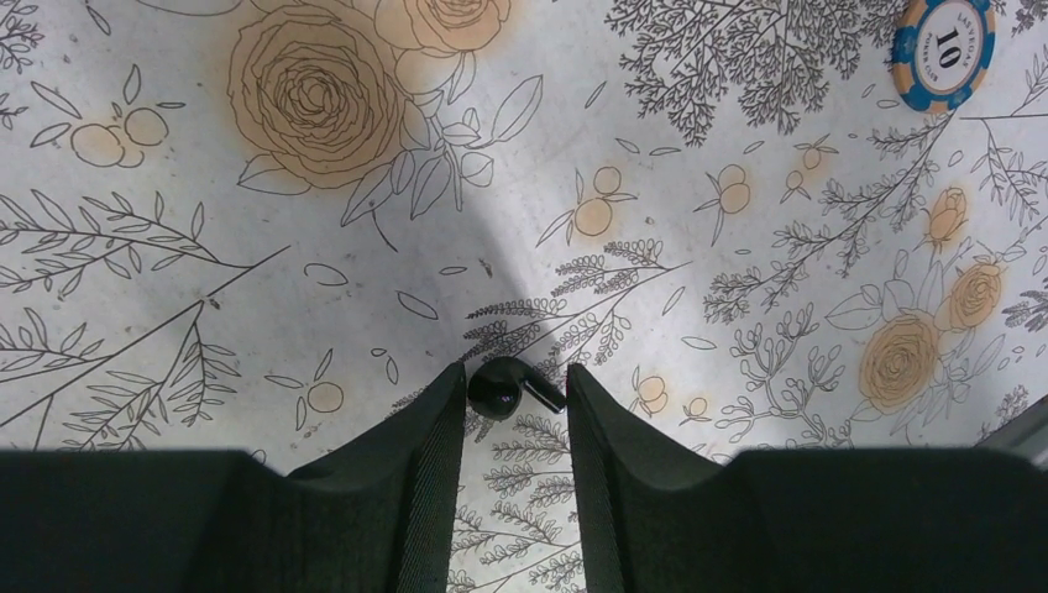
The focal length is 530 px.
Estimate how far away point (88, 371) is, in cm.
12.5
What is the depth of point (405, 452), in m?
0.083
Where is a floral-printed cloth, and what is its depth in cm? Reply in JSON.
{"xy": [344, 192], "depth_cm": 13.2}
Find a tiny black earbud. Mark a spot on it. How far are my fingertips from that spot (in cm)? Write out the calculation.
Where the fingertips would meet: pixel (518, 369), depth ~ 14.9 cm
Tiny black earbud: pixel (503, 377), depth ~ 15.1 cm
Forward = object depth - fingertip depth = 15.1 - 14.9 = 0.2 cm
Right of the fingertips ~ -0.4 cm
Down from the fingertips ~ 0.3 cm
Total distance = sqrt(forward**2 + right**2 + down**2) = sqrt(0.2**2 + (-0.4)**2 + 0.3**2) = 0.5 cm
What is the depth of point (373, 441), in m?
0.089
